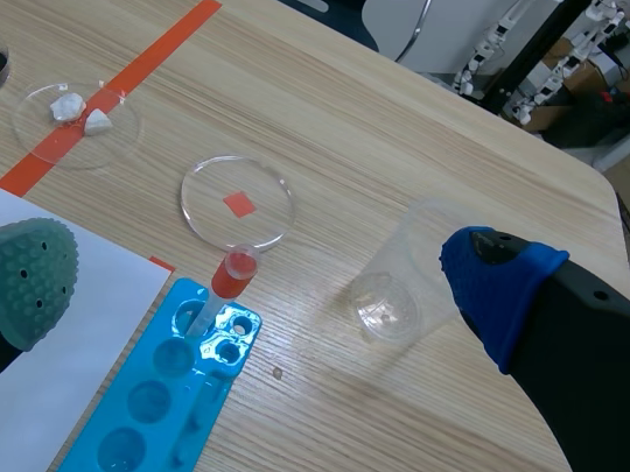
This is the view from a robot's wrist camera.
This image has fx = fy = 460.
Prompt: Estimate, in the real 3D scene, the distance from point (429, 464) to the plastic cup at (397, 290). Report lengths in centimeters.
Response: 11.7 centimeters

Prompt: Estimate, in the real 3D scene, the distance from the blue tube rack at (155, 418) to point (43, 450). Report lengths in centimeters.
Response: 8.7 centimeters

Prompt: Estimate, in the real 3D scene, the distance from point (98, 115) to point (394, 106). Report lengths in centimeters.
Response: 30.1 centimeters

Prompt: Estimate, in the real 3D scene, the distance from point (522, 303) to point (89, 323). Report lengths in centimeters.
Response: 26.5 centimeters

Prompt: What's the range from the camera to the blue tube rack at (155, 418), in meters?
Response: 0.202 meters

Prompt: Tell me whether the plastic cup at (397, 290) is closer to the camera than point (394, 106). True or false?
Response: true

